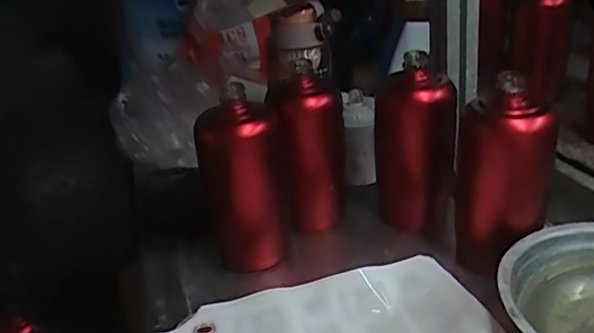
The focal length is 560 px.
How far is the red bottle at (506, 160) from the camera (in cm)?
51.4
